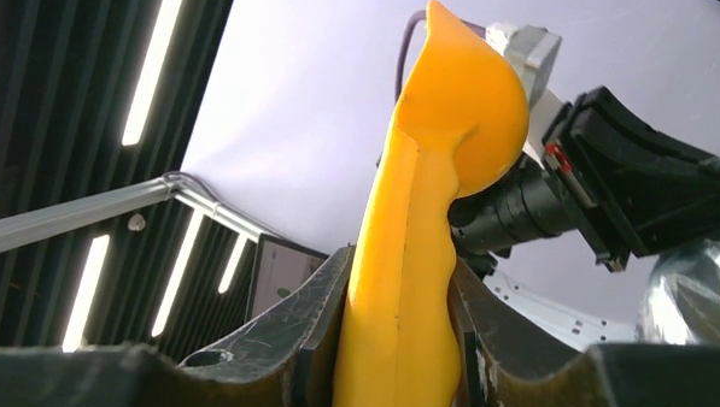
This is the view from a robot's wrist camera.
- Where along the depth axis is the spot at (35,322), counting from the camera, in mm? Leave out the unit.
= 2539
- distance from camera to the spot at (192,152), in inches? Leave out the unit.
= 40.0
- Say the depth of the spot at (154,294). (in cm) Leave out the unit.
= 335.2
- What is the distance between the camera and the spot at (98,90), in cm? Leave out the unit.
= 212.7
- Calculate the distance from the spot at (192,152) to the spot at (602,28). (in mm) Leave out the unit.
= 747
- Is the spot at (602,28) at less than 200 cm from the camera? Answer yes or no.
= yes
